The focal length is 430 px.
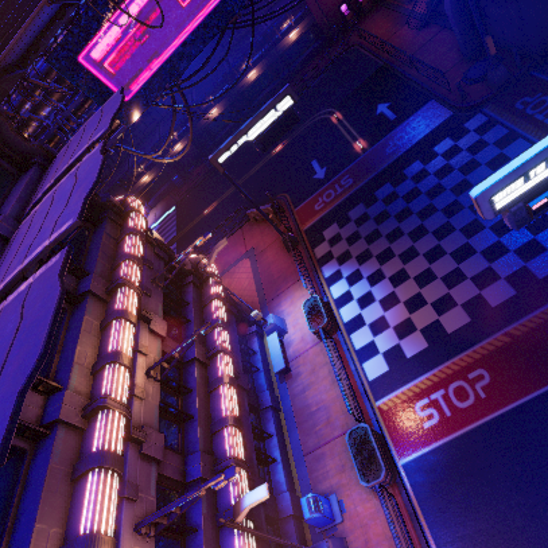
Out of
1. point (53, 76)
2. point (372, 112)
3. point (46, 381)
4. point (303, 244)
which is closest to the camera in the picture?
point (46, 381)

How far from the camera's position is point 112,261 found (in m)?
16.2

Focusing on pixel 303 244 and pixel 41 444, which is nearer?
pixel 41 444

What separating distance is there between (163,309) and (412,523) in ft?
40.8

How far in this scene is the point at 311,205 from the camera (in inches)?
1129

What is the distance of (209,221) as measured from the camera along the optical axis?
124 feet

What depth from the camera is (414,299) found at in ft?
61.3

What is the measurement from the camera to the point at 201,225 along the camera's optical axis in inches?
1512

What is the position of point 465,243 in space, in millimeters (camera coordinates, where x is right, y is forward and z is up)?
(8227, 18816, 1227)

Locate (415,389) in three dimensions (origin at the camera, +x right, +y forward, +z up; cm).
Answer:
(539, 1598, -446)

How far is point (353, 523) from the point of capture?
1407cm

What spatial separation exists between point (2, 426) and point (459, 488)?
13.2 m

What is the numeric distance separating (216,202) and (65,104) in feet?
59.9

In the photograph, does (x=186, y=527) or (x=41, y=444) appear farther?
(x=186, y=527)

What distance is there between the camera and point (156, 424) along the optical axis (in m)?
12.5

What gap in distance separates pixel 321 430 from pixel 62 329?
1061 centimetres

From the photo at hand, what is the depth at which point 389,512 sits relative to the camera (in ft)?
41.7

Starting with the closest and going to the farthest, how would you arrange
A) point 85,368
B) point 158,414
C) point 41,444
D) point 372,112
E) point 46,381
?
point 41,444 < point 46,381 < point 85,368 < point 158,414 < point 372,112

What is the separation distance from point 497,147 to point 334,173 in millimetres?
10438

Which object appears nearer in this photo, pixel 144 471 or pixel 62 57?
pixel 144 471

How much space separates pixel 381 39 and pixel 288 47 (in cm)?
1295

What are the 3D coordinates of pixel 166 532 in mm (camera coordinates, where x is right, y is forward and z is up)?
(-2907, 10853, -6986)

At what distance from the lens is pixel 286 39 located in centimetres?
4229
